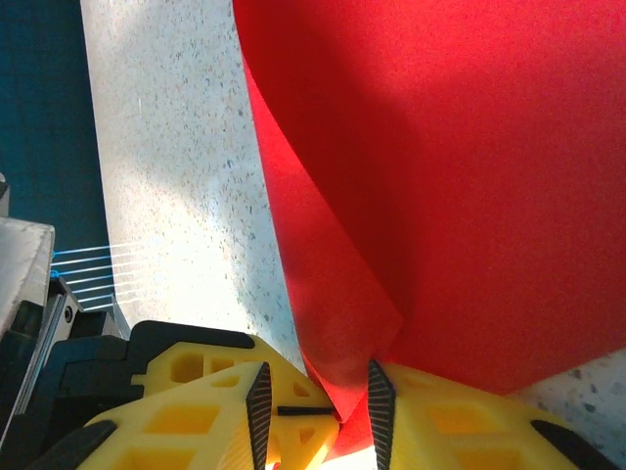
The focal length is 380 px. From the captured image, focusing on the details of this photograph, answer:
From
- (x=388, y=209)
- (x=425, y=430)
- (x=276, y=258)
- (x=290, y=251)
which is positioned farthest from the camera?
(x=276, y=258)

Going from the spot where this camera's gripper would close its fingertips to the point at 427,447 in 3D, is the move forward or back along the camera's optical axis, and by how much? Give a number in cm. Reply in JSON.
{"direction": "back", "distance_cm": 3.7}

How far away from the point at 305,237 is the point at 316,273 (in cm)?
1.2

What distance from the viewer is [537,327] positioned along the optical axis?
0.238ft

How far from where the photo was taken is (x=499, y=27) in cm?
7.0

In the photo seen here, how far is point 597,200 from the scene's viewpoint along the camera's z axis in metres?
0.062

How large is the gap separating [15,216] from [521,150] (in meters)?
0.738

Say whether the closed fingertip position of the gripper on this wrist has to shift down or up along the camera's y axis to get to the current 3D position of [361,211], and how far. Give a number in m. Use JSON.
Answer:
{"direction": "up", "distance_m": 0.042}

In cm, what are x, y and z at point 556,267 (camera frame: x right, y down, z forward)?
(4.4, 0.5, 6.8)

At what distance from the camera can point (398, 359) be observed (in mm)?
102

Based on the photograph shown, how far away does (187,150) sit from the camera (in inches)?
9.18

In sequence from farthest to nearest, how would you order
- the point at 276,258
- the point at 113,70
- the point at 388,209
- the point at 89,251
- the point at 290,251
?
1. the point at 89,251
2. the point at 113,70
3. the point at 276,258
4. the point at 290,251
5. the point at 388,209

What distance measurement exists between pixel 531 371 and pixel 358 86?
0.253 feet

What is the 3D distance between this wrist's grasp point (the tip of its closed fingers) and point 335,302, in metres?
0.028

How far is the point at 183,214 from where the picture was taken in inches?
10.12

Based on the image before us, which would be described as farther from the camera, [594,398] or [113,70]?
[113,70]

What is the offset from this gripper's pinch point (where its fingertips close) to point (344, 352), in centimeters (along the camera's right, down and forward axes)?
(0.8, 0.0, 2.2)

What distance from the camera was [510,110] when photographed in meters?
0.071

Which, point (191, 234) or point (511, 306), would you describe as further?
point (191, 234)

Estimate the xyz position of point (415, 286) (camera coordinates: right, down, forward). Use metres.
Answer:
(0.025, 0.012, 0.095)

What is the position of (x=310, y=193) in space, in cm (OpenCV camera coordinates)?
(-0.1, -1.4, 11.6)

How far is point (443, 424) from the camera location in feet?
0.232

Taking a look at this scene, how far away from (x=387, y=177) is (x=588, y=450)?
0.066 meters

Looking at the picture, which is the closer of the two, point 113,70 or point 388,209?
point 388,209

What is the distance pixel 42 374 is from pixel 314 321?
0.078m

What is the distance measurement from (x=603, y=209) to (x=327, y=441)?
0.324 feet

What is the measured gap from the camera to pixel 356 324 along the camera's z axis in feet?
0.362
